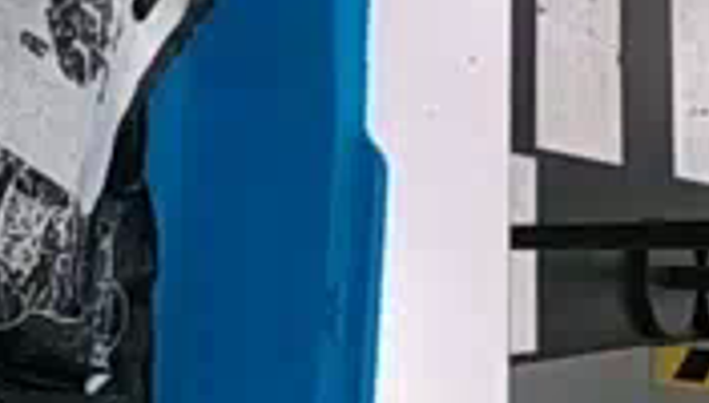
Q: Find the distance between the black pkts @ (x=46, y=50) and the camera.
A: 6.8 inches.
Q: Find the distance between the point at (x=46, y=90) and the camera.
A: 6.8 inches.
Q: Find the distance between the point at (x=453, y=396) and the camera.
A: 15.9 inches.
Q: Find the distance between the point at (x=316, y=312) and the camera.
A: 10.1 inches.
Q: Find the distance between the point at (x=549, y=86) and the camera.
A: 74.4 inches.
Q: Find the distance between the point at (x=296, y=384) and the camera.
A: 10.1 inches.
